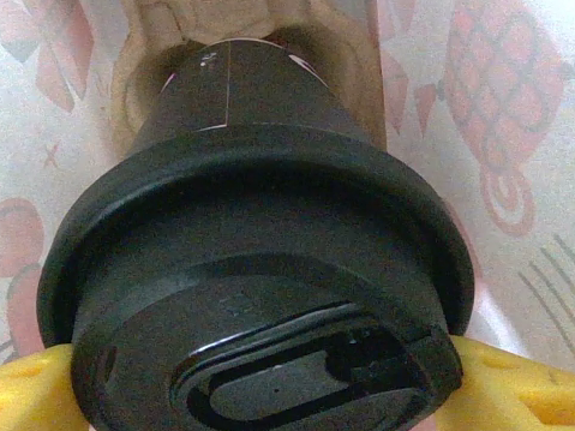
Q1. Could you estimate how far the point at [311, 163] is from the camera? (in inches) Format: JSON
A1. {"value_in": 3.0}

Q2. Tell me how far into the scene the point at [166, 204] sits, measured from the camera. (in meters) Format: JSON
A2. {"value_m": 0.078}

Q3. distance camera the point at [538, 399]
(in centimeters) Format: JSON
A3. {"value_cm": 7.5}

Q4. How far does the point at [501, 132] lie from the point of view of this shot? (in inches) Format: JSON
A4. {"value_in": 3.9}

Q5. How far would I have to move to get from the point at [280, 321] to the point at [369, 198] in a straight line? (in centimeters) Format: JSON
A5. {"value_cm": 2.6}

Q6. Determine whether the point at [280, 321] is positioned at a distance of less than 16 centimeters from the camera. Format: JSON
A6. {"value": true}

